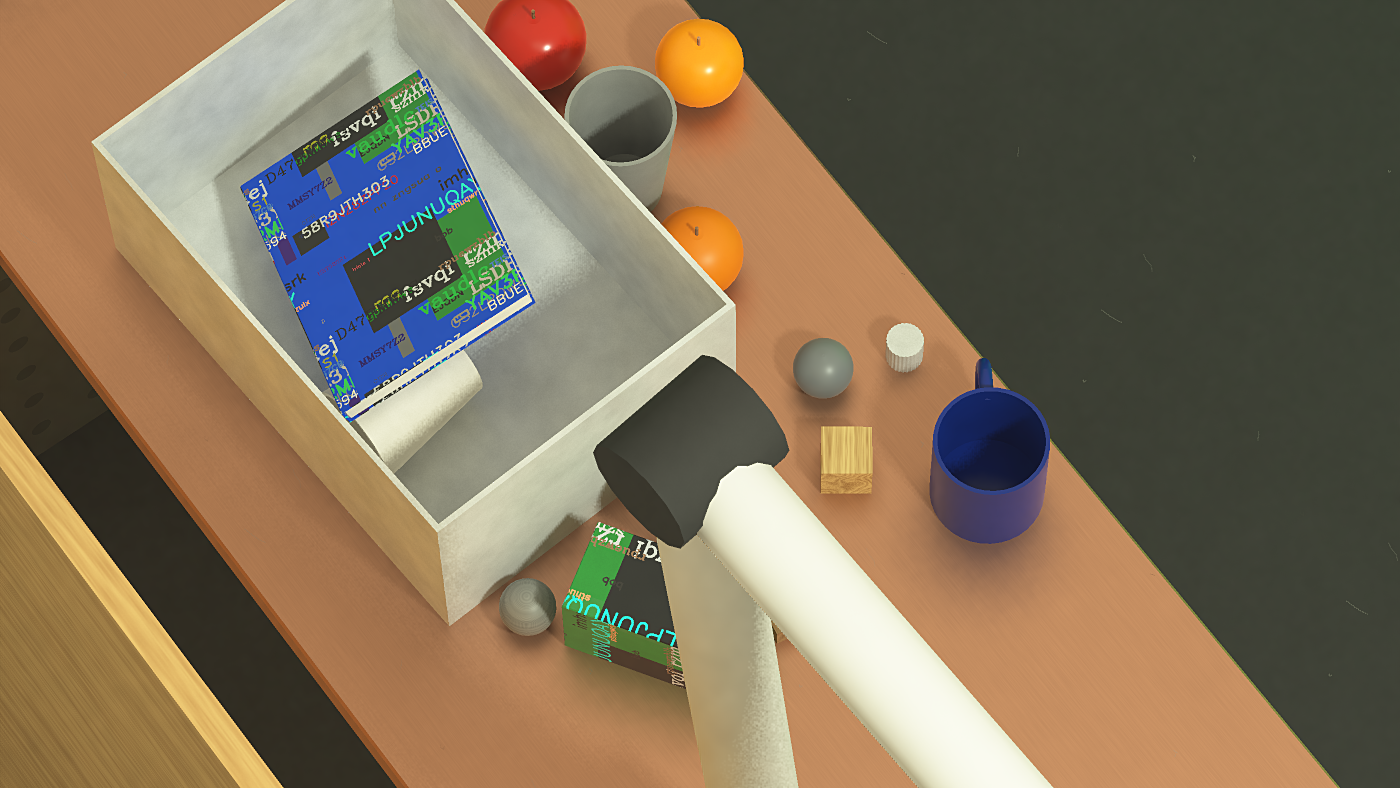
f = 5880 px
**How far apart are the book seen at column 386, row 246 and the ball seen at column 527, row 606 in real space, point to point? Measure in feet. Round it. Number only.**
1

**How far apart are the spot at column 254, row 625 and the cap seen at column 904, row 347 in real space, point to point? Measure in feet. Round it. Number only.**
4

**How far apart are the mug seen at column 989, row 462 and the spot at column 647, row 762 in real space, point to point? Measure in feet. Round it. Number only.**
1

**How far apart are the spot at column 471, row 323 and the spot at column 1373, row 260 in real space, point to point? Measure in feet. Round it. Number only.**
5

**How far apart are the spot at column 625, row 685 and the spot at column 349, row 363 in real space, point to point? Measure in feet. Round it. Number only.**
1

